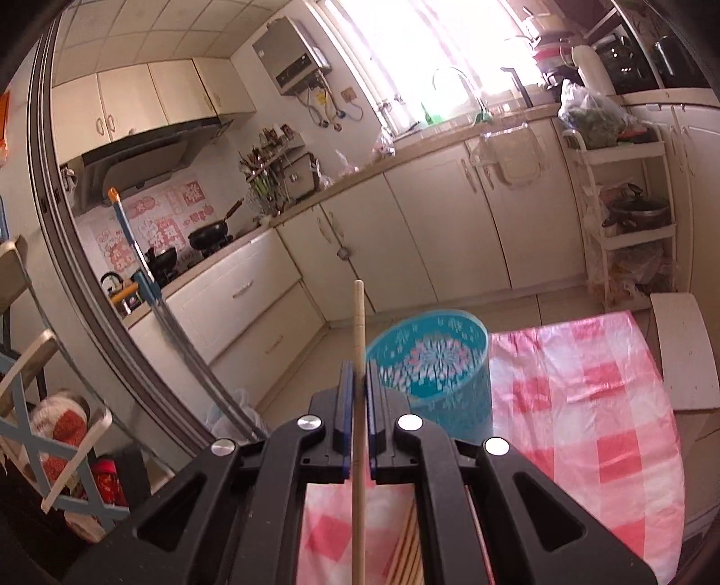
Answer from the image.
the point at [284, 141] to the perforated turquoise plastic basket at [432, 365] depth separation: 127.9 cm
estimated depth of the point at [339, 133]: 154.0 cm
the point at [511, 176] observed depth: 76.3 cm
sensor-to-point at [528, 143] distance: 66.2 cm
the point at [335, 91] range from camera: 137.2 cm
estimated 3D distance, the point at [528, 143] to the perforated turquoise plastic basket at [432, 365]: 81.8 cm
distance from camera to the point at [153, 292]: 50.6 cm
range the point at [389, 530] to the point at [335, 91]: 196.0 cm
